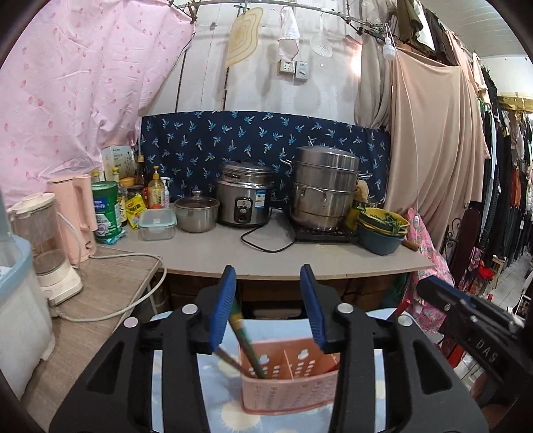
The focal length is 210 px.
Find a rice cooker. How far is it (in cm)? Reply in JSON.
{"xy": [243, 184], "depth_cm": 80.3}
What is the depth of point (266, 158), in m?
1.041
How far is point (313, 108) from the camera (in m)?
1.088
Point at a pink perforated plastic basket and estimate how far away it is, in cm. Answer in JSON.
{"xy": [296, 384], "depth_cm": 17.6}
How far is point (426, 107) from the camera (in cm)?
82.4
